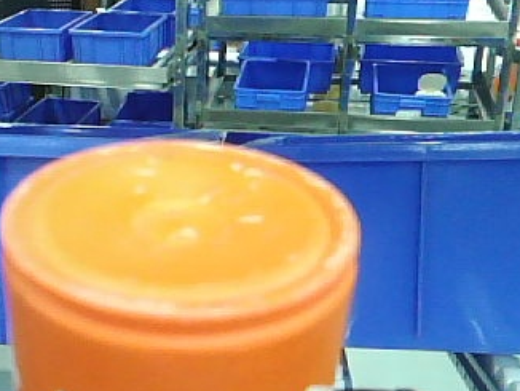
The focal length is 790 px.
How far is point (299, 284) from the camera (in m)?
0.083
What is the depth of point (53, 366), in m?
0.086
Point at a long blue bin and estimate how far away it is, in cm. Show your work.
Position in the image: (511, 241)
Opposite edges: (461, 136), (461, 350)
Size in pixels = 350 - 136 = 214 px
Physical size ~ 17.7 cm
Distance = focal length * physical size / size in pixels = 790 * 17.7 / 214 = 65.3 cm
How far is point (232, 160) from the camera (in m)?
0.106
